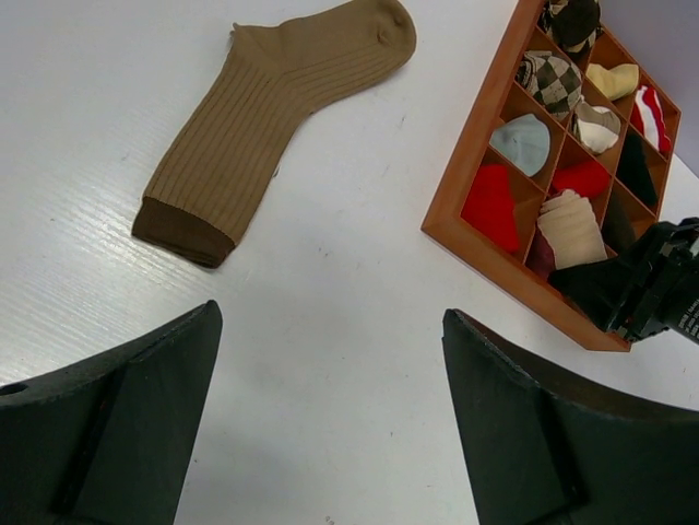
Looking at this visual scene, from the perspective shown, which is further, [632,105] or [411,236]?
[632,105]

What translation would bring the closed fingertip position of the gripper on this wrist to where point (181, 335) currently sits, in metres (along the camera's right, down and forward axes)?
(-0.039, 0.001, -0.034)

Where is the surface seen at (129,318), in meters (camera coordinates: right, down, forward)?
(-0.153, 0.037, 0.297)

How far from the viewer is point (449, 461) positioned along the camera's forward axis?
1.288 ft

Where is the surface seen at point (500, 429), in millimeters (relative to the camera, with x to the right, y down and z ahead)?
(34, 36, 93)

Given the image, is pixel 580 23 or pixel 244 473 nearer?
pixel 244 473

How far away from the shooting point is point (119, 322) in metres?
0.29

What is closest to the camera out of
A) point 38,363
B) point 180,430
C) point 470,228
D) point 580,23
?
point 180,430

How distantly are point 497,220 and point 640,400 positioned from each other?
352mm

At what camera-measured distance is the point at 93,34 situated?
1.020ft

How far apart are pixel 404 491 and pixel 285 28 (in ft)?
1.36

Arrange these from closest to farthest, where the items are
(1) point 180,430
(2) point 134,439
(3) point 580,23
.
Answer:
1. (2) point 134,439
2. (1) point 180,430
3. (3) point 580,23

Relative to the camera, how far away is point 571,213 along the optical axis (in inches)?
15.58

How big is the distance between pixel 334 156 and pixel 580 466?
0.35 metres

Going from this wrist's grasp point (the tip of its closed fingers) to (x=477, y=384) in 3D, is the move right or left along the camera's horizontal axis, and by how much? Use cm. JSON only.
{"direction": "right", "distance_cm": 3.9}

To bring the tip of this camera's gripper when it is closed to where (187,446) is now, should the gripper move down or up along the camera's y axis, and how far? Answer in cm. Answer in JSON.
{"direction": "down", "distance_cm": 3.4}

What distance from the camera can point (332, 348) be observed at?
1.175 feet

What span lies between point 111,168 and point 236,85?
0.12 meters

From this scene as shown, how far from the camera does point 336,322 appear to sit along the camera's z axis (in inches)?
14.30

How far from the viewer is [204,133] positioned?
0.33 metres

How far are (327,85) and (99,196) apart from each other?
0.686 feet

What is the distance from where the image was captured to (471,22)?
47.8cm

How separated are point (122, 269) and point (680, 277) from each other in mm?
414

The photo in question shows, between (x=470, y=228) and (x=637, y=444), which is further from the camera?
(x=470, y=228)

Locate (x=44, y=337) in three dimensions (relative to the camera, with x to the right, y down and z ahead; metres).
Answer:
(-0.198, 0.047, 0.275)

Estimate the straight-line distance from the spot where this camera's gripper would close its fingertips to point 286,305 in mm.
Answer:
202

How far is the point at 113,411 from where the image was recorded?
0.270 ft
